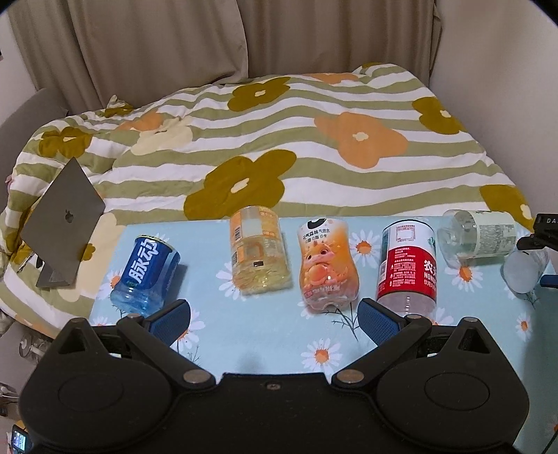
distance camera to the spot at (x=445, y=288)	0.27 m
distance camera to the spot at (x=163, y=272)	0.28 m
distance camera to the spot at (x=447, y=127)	0.69 m
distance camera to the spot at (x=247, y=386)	0.06 m
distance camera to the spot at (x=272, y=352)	0.25 m
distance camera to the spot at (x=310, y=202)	0.57 m
